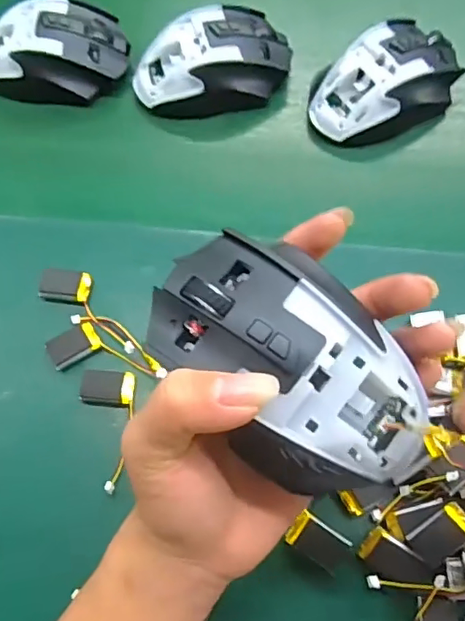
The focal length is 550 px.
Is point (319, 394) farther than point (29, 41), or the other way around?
point (29, 41)

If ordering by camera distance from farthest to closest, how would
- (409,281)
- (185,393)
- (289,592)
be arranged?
1. (289,592)
2. (409,281)
3. (185,393)

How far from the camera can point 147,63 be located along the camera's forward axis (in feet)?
1.44

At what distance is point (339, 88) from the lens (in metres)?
0.42

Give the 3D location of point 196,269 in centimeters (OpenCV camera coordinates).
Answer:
(-1.4, -1.5, 21.6)

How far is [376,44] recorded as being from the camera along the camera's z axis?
0.42 meters

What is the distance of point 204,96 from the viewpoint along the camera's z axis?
0.42 m

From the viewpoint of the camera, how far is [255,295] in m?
0.20

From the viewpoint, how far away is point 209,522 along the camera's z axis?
0.20 meters

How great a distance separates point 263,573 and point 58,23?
1.331 feet

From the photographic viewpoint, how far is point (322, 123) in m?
0.42

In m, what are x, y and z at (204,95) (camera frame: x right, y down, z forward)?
(-0.021, -0.154, 0.425)

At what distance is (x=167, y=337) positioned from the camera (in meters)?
0.21

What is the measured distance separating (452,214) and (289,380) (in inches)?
13.57

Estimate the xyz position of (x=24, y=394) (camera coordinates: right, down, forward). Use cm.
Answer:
(-13.1, 5.4, 34.1)

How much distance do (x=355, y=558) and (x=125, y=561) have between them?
0.14m

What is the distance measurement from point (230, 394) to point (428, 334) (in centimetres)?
8.6

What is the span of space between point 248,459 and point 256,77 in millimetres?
311

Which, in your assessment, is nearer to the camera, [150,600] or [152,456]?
[152,456]

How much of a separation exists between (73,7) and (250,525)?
0.41 m

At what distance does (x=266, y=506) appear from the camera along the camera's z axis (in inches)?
8.85

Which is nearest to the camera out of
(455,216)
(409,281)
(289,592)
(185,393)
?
(185,393)

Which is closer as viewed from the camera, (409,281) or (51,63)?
(409,281)
